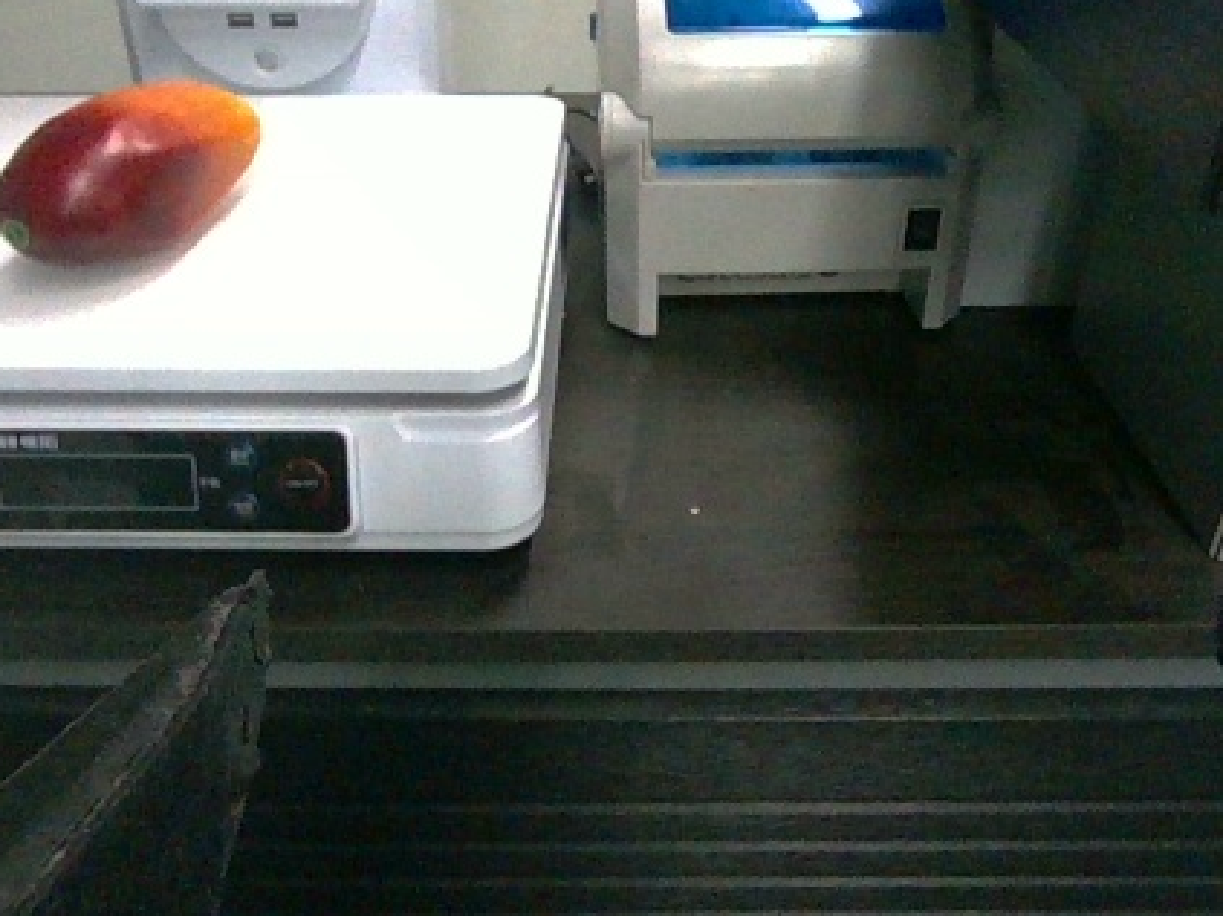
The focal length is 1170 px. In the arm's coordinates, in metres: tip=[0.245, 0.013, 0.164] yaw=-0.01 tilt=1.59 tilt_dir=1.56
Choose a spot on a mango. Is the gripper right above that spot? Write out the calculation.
Mango: pixel (125, 169)
Where the gripper would land: below the image
Offset right in the image ~ -0.187 m
Offset up in the image ~ 0.303 m
Image right, in the arm's axes = (cos(yaw), sin(yaw)) = (cos(-0.01), sin(-0.01)) = (1.000, -0.010)
Image up, in the arm's axes = (-sin(yaw), cos(yaw)) = (0.010, 1.000)
Move = offset right * image right + offset up * image up = -0.187 * (1.000, -0.010) + 0.303 * (0.010, 1.000) = (-0.184, 0.305) m
Goal = tip + move = (0.245, 0.013) + (-0.184, 0.305) = (0.061, 0.318) m
Distance to move = sqrt((-0.184)**2 + 0.305**2) = 0.356 m
Lined up (within 0.02 m)? 0.356 >= 0.02, so no
